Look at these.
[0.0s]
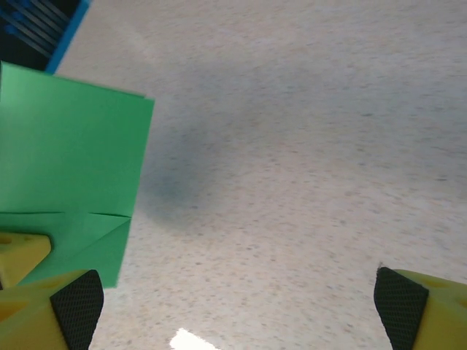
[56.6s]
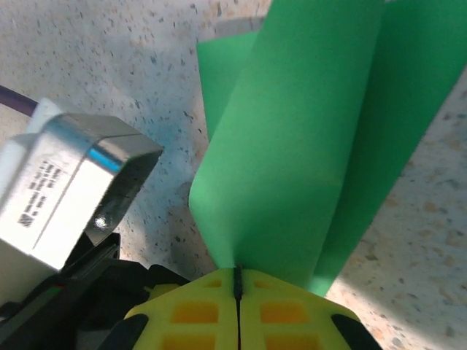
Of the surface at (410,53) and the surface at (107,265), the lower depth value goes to the surface at (410,53).
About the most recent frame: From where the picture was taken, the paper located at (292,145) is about 7.5 cm away.
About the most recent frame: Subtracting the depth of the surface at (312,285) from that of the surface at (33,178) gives -2.3 cm.
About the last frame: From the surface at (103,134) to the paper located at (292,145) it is 5.4 cm.
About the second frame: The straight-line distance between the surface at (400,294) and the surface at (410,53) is 6.7 cm.
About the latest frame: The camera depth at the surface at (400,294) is 8.4 cm.
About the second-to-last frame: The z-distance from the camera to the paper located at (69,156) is 20.8 cm.
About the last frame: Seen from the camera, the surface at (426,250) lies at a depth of 7.7 cm.
